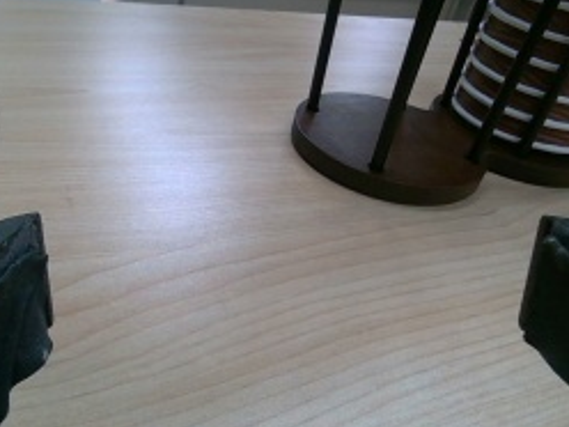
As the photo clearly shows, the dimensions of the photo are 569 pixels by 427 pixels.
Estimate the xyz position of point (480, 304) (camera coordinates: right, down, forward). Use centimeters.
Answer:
(7.6, 3.5, 20.1)

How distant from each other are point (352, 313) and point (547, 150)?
0.594ft

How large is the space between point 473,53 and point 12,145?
262 millimetres

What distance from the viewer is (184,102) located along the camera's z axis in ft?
0.979

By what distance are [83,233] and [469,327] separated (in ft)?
0.489

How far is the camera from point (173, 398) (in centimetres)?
13.8

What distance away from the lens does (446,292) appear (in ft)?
0.666

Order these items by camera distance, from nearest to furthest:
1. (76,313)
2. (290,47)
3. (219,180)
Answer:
(76,313) < (219,180) < (290,47)

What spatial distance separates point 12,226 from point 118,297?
92 mm

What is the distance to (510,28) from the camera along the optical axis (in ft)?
0.925

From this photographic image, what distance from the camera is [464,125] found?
315mm

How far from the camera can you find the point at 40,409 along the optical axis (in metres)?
0.126

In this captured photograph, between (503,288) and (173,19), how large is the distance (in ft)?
1.155

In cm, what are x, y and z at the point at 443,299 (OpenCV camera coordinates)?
(6.1, 3.3, 19.9)

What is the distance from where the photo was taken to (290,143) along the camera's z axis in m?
0.281

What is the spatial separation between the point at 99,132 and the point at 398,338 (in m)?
0.176

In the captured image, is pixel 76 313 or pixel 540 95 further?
pixel 540 95

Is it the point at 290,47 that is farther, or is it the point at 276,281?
the point at 290,47

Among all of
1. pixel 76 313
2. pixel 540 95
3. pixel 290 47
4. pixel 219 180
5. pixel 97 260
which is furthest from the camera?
pixel 290 47

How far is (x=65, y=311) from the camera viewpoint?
0.505 ft

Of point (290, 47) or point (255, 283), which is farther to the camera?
point (290, 47)

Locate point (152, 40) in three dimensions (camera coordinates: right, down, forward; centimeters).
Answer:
(-10.2, -13.4, 37.9)

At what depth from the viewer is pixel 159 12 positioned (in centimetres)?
44.3
